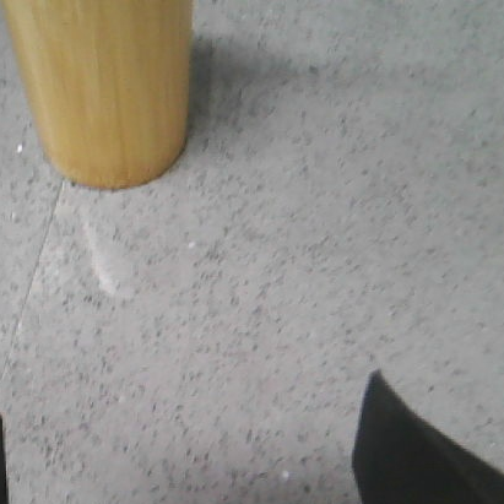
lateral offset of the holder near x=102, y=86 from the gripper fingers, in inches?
Just about 1.2 in left.

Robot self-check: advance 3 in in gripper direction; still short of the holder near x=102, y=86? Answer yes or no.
yes

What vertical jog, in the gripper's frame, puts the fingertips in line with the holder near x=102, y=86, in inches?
It's 2.3 in up.

